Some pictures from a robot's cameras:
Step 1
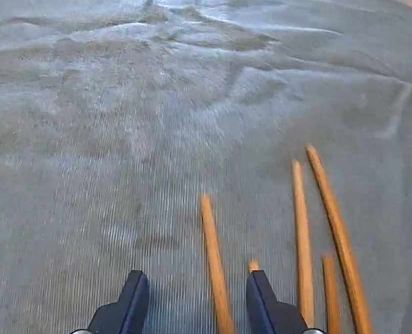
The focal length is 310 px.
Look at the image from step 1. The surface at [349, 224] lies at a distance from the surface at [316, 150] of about 49mm.
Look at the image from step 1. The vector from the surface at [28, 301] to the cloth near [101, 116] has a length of 112mm.
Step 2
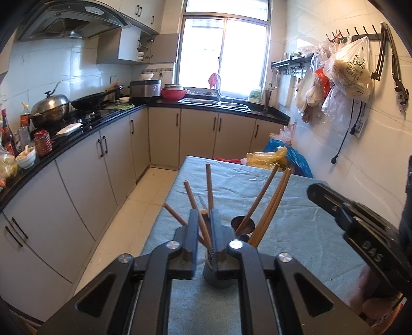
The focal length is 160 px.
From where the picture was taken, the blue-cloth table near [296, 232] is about 374mm away.
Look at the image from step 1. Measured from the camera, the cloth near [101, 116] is 174mm away.
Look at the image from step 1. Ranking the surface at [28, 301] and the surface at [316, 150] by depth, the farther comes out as the surface at [316, 150].
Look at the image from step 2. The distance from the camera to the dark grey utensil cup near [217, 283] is 227mm.
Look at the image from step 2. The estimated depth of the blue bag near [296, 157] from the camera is 945mm.
